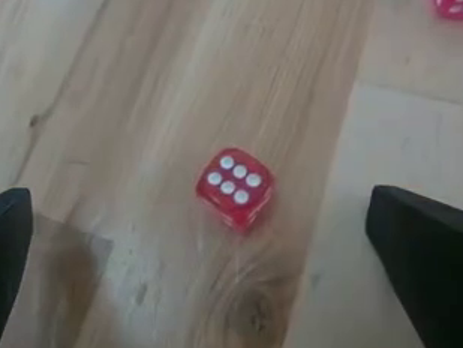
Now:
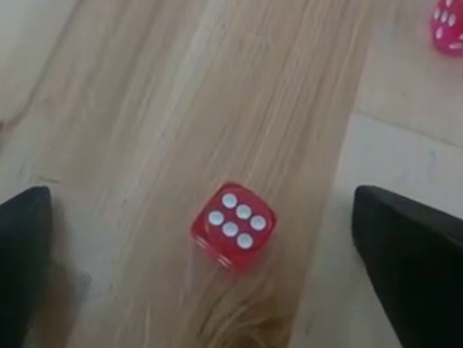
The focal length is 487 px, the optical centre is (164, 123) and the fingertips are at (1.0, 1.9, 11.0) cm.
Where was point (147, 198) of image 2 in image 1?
[163, 170]
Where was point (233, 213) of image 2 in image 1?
[230, 173]
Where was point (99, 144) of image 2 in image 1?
[119, 128]
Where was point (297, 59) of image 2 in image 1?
[299, 38]
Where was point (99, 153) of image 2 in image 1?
[119, 135]
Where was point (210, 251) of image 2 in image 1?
[213, 210]
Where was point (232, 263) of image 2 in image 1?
[233, 219]
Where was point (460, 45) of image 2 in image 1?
[460, 8]
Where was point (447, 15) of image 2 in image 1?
out of view
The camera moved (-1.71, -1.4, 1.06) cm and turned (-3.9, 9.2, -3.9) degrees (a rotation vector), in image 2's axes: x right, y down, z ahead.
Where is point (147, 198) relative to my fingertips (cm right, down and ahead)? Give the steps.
In image 1: (163, 170)
Lens distortion: small
Corrected for the turn = (163, 170) rotated by (3.9, -9.2, 3.9) degrees = (82, 134)
Parallax in x = 82 - 147 = -65 px
Pixels from centre = 82 - 164 = -82 px
Depth = (focal length · move right - pixels from centre · move ahead) / parallax = (487 · (-1.71) - (-82) · 1.06) / (-65) = (-832.77 - (-86.92)) / (-65) = -745.85 / (-65) = 11.5 cm
Right of the camera = (x - centre x) · depth / focal length = (147 - 164) · 11.5 / 487 = -0.4 cm
Down from the camera = (y - centre y) · depth / focal length = (198 - 123) · 11.5 / 487 = 1.8 cm
From the fingertips = (right, down, depth) - fingertips = (-0.4, 1.8, 11.5) - (1.0, 1.9, 11.0) = (-1.4, -0.1, 0.5) cm
If I closed now, would that point be between the fingertips? maybe
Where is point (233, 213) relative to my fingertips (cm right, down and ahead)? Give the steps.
In image 1: (230, 173)
Lens distortion: small
Corrected for the turn = (230, 173) rotated by (3.9, -9.2, 3.9) degrees = (149, 141)
Parallax in x = 149 - 233 = -84 px
Pixels from centre = 149 - 164 = -15 px
Depth = (focal length · move right - pixels from centre · move ahead) / parallax = (487 · (-1.71) - (-15) · 1.06) / (-84) = (-832.77 - (-15.9)) / (-84) = -816.87 / (-84) = 9.7 cm
Right of the camera = (x - centre x) · depth / focal length = (233 - 164) · 9.7 / 487 = 1.4 cm
Down from the camera = (y - centre y) · depth / focal length = (213 - 123) · 9.7 / 487 = 1.8 cm
From the fingertips = (right, down, depth) - fingertips = (1.4, 1.8, 9.7) - (1.0, 1.9, 11.0) = (0.4, -0.1, -1.3) cm
If I closed now, would that point be between the fingertips? yes
